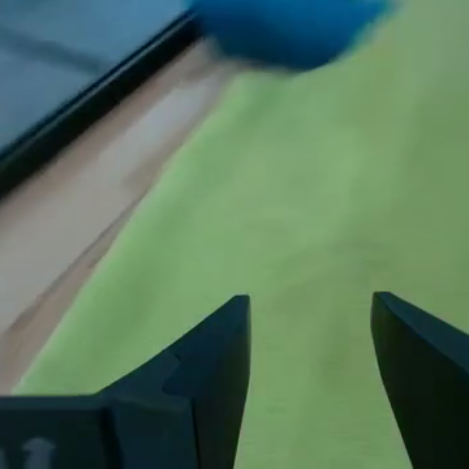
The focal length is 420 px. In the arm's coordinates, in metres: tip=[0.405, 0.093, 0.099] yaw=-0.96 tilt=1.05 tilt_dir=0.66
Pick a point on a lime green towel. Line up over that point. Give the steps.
Lime green towel: at (362, 180)
Going straight down, the gripper lands at: (315, 430)
Error right in the picture ≈ 0.042 m
Error up in the picture ≈ 0.150 m
Picture right, in the arm's axes = (cos(yaw), sin(yaw)) = (cos(-0.96), sin(-0.96)) = (0.574, -0.819)
Picture up, in the arm's axes = (-sin(yaw), cos(yaw)) = (0.819, 0.574)
Move = error right × picture right + error up × picture up = 0.042 × (0.574, -0.819) + 0.150 × (0.819, 0.574) = (0.147, 0.052) m
New position = tip + move = (0.405, 0.093) + (0.147, 0.052) = (0.552, 0.145) m
Distance to move = √(0.147² + 0.052²) = 0.156 m
Already lined up (within 0.02 m)? 0.156 ≥ 0.02, so no
